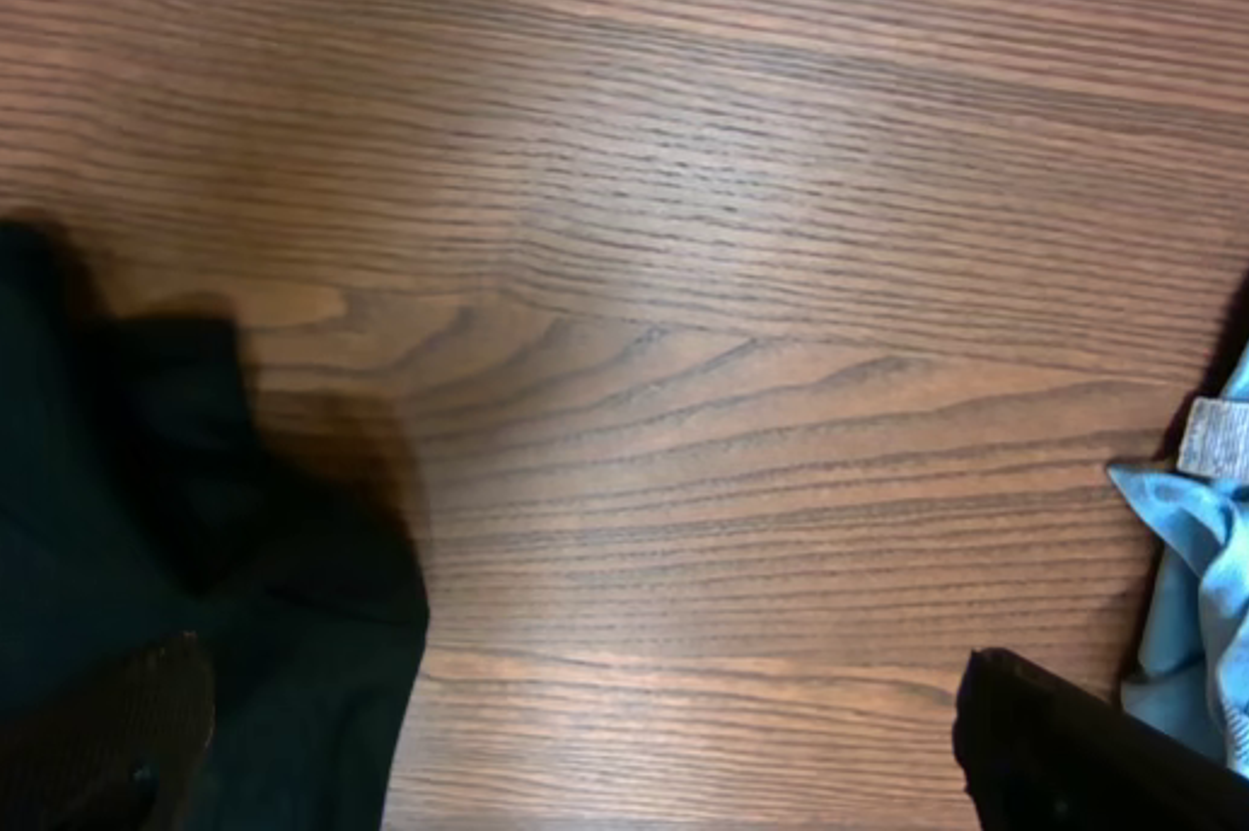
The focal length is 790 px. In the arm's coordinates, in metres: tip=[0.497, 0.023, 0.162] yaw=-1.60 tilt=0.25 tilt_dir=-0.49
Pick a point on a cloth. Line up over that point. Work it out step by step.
Cloth: at (61, 513)
Spot straight below the gripper: (526, 383)
Error right in the image ~ -0.137 m
Error up in the image ~ -0.033 m
Image right, in the arm's axes = (cos(yaw), sin(yaw)) = (cos(-1.60), sin(-1.60)) = (-0.029, -1.000)
Image up, in the arm's axes = (-sin(yaw), cos(yaw)) = (1.000, -0.029)
Move = error right * image right + error up * image up = -0.137 * (-0.029, -1.000) + (-0.033) * (1.000, -0.029) = (-0.029, 0.138) m
Goal = tip + move = (0.497, 0.023) + (-0.029, 0.138) = (0.468, 0.161) m
Length of the move = sqrt((-0.029)**2 + 0.138**2) = 0.141 m
Lined up to begin with (within 0.02 m)? 0.141 >= 0.02, so no
